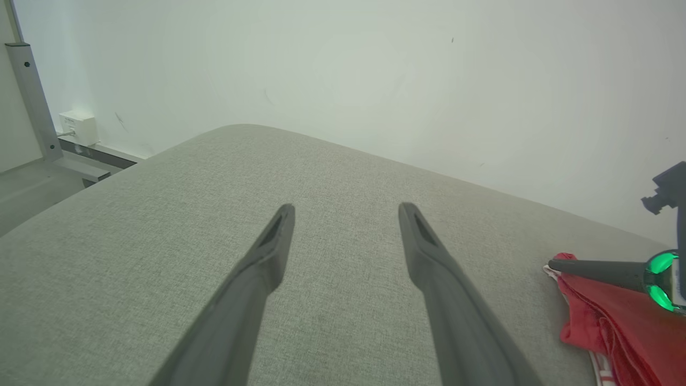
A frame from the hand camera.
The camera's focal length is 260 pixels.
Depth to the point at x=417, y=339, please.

209 mm

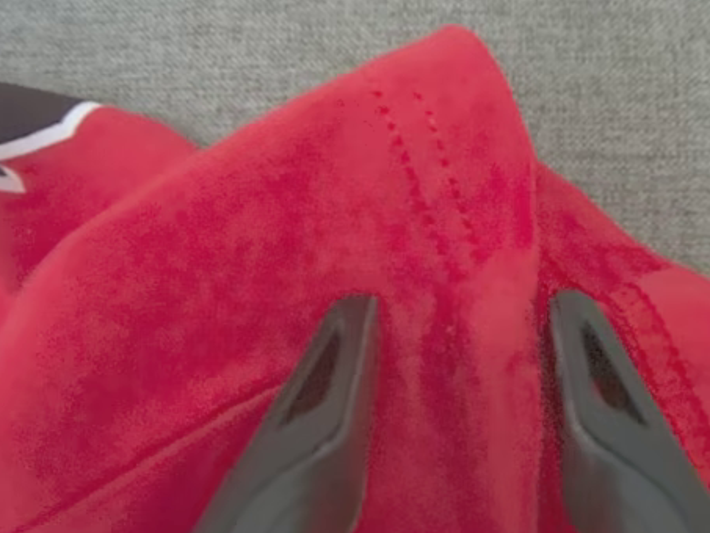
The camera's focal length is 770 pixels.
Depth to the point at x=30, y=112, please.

156 mm

